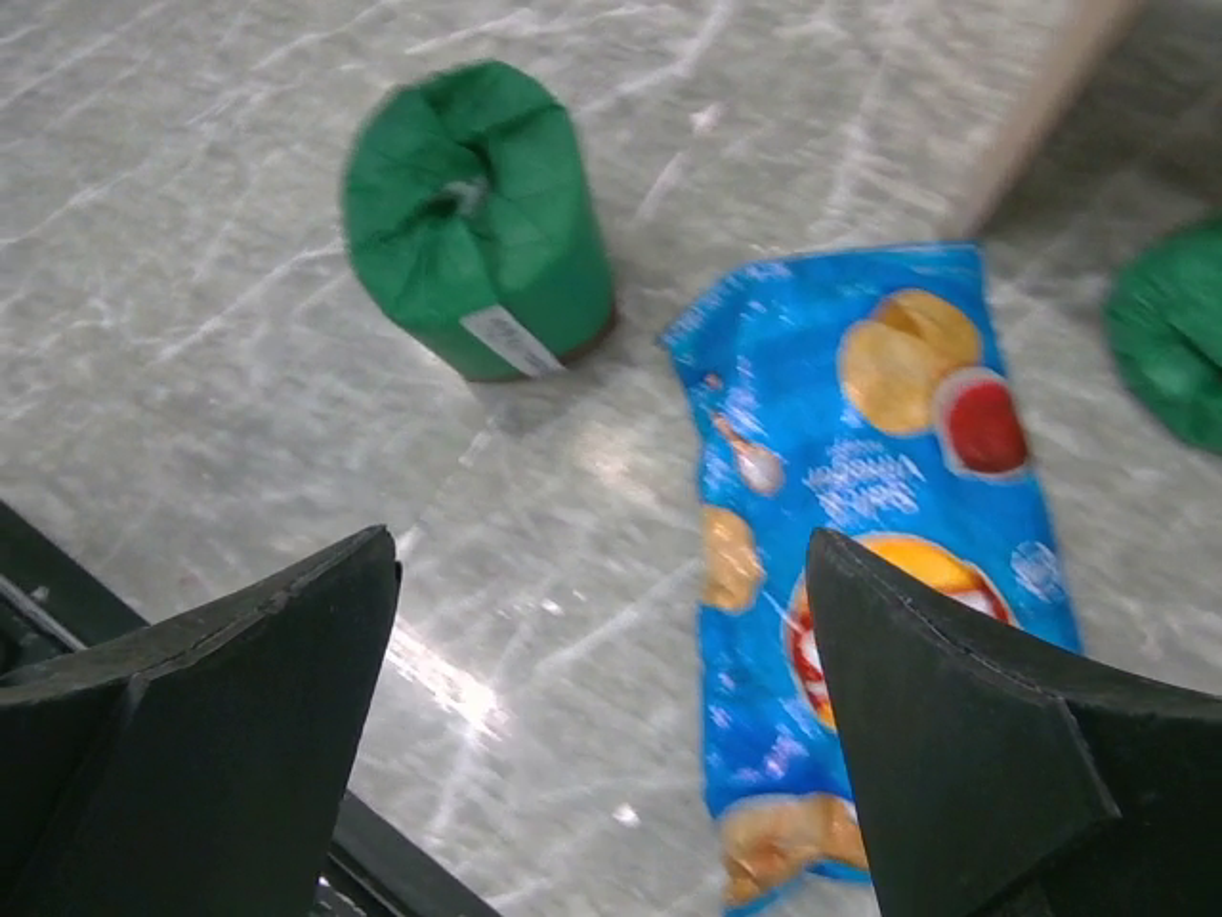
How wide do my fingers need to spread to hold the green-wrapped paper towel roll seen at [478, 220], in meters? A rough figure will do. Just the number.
0.10

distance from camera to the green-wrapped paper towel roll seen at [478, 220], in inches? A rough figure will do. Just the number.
12

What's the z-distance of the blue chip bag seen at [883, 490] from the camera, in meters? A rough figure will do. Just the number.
0.35

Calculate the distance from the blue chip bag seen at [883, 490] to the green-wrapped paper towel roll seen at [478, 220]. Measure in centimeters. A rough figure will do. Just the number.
22

